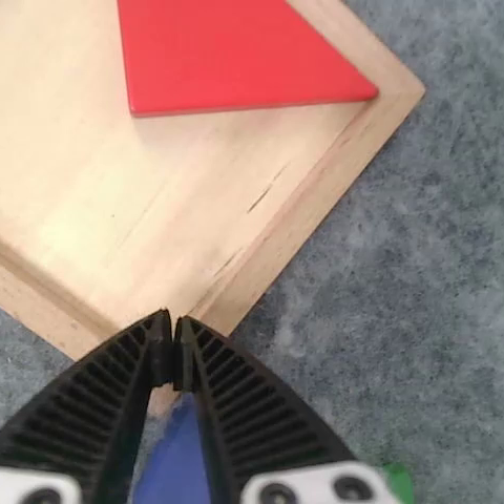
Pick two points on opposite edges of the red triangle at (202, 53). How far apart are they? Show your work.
True size ≈ 5.6 cm
Endpoints: (123, 59), (331, 45)
Apparent size = sqrt((331 - 123)^2 + (59 - 45)^2) = 208 px
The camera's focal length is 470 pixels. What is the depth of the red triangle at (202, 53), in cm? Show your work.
Distance from the camera = focal length * true size / apparent size = 470 * 5.6 / 208 = 12.7 cm
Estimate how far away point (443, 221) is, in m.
0.150
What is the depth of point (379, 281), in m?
0.149
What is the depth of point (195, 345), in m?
0.111
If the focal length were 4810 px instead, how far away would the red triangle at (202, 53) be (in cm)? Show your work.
Distance from the camera = focal length * true size / apparent size = 4810 * 5.6 / 208 = 129.5 cm
